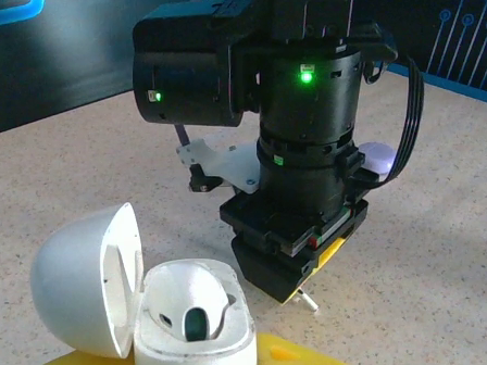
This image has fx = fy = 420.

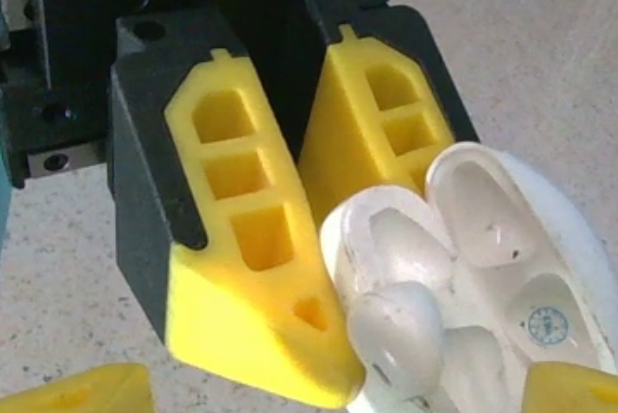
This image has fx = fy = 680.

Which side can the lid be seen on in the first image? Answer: Left.
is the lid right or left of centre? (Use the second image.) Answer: Right.
